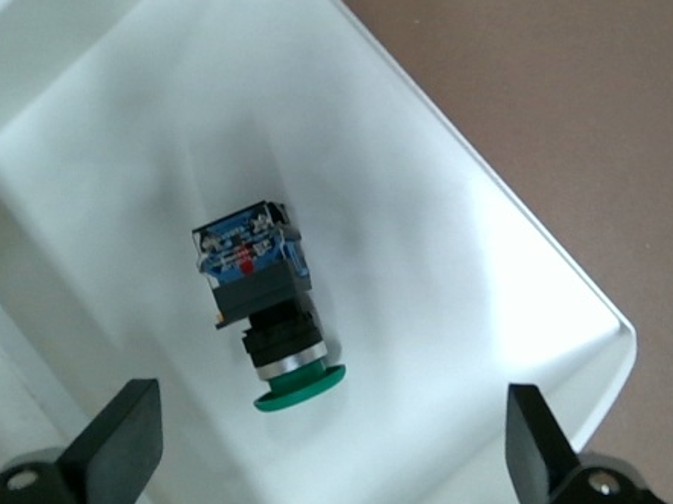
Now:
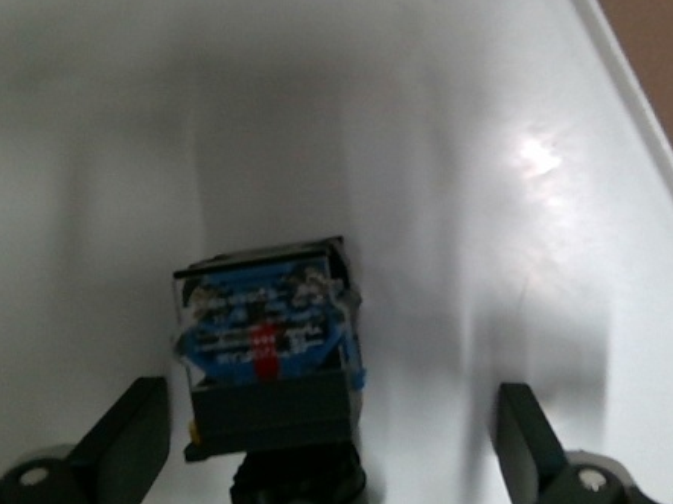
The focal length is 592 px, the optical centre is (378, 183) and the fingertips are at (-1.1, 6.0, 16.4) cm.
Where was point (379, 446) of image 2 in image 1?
[330, 317]
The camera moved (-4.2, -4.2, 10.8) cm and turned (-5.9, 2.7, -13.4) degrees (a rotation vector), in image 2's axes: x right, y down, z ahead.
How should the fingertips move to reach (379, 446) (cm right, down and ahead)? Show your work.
Same point in image 1: (330, 317)
Lens distortion: small
Corrected for the turn = (330, 317) rotated by (5.9, -2.7, 13.4) degrees = (281, 238)
Disparity in y = 238 - 446 = -208 px
Pixels from centre = 238 - 183 = 55 px
Depth = (focal length * move down - pixels from centre * move ahead) / disparity = (592 * (-4.2) - 55 * 10.8) / (-208) = (-2486.4 - 594) / (-208) = -3080.4 / (-208) = 14.8 cm
Right of the camera = (x - centre x) * depth / focal length = (379 - 378) * 14.8 / 592 = 0.0 cm
Down from the camera = (y - centre y) * depth / focal length = (446 - 183) * 14.8 / 592 = 6.6 cm
From the fingertips = (right, down, depth) - fingertips = (0.0, 6.6, 14.8) - (-1.1, 6.0, 16.4) = (1.1, 0.6, -1.6) cm
Between the fingers? yes
